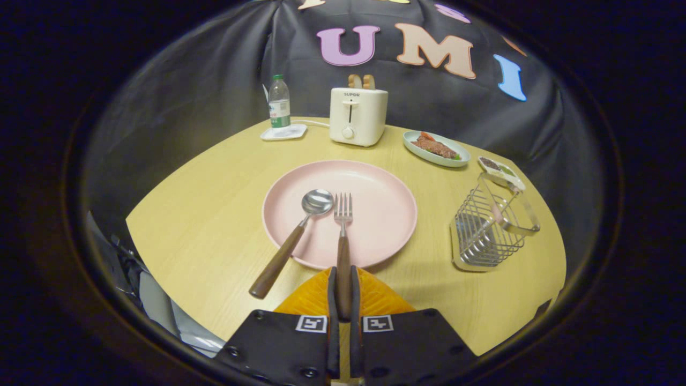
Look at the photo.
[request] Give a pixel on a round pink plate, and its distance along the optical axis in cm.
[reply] (386, 214), 23.9 centimetres
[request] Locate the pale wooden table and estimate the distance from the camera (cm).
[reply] (214, 214), 22.6 centimetres
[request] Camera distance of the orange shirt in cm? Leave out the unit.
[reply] not visible
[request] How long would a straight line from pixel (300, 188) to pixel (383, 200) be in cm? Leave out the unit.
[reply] 13.1
